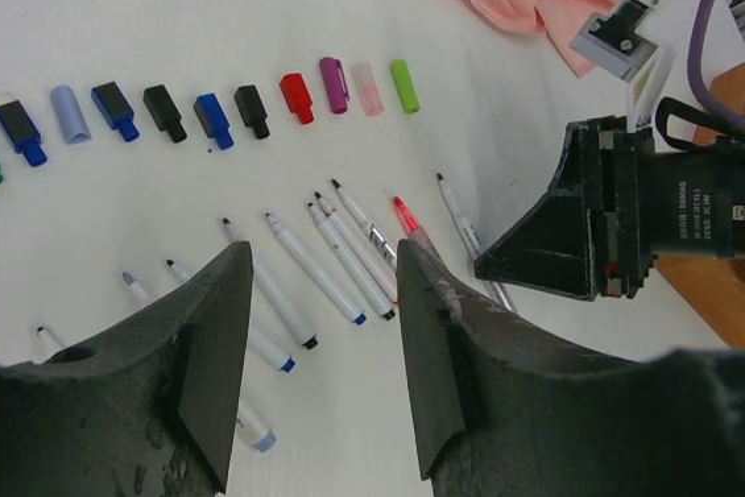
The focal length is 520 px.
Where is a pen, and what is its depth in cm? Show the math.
Location: (347, 307)
Edge pixels: (265, 214), (361, 322)
Apparent size = √((361 - 265)² + (322 - 214)²) = 144 px
Real size ≈ 8.4 cm
Distance from the camera = focal length · real size / apparent size = 520 · 8.4 / 144 = 30.3 cm
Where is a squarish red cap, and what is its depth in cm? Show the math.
Location: (294, 90)
Edge pixels: (288, 74), (308, 123)
Apparent size = √((308 - 288)² + (123 - 74)²) = 53 px
Real size ≈ 3.5 cm
Distance from the camera = focal length · real size / apparent size = 520 · 3.5 / 53 = 34.3 cm
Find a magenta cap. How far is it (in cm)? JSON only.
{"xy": [330, 66], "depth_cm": 35.8}
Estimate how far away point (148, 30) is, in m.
0.316
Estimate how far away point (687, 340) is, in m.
0.424
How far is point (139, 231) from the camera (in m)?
0.268
